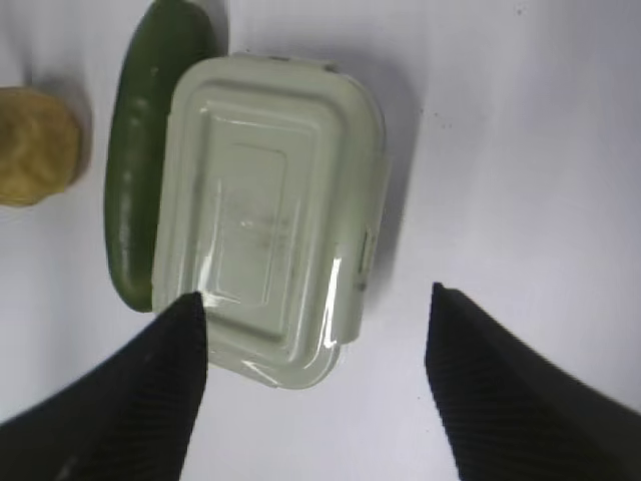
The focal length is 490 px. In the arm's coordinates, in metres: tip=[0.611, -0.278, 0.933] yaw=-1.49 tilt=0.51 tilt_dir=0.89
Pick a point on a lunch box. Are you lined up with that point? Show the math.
Lunch box: at (266, 215)
Spot straight below the gripper: (416, 249)
Offset right in the image ≈ -0.056 m
Offset up in the image ≈ 0.020 m
Image right, in the arm's axes = (cos(yaw), sin(yaw)) = (cos(-1.49), sin(-1.49)) = (0.081, -0.997)
Image up, in the arm's axes = (-sin(yaw), cos(yaw)) = (0.997, 0.081)
Move = offset right × image right + offset up × image up = -0.056 × (0.081, -0.997) + 0.020 × (0.997, 0.081) = (0.015, 0.057) m
New position = tip + move = (0.611, -0.278) + (0.015, 0.057) = (0.626, -0.221) m
Length of the move = √(0.015² + 0.057²) = 0.059 m
Lined up (within 0.02 m)? 0.059 ≥ 0.02, so no
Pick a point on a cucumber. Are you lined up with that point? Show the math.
Cucumber: at (144, 150)
Spot straight below the gripper: (416, 249)
Offset right in the image ≈ -0.135 m
Offset up in the image ≈ 0.051 m
Image right, in the arm's axes = (cos(yaw), sin(yaw)) = (cos(-1.49), sin(-1.49)) = (0.081, -0.997)
Image up, in the arm's axes = (-sin(yaw), cos(yaw)) = (0.997, 0.081)
Move = offset right × image right + offset up × image up = -0.135 × (0.081, -0.997) + 0.051 × (0.997, 0.081) = (0.040, 0.139) m
New position = tip + move = (0.611, -0.278) + (0.040, 0.139) = (0.651, -0.139) m
Length of the move = √(0.040² + 0.139²) = 0.145 m
Lined up (within 0.02 m)? 0.145 ≥ 0.02, so no
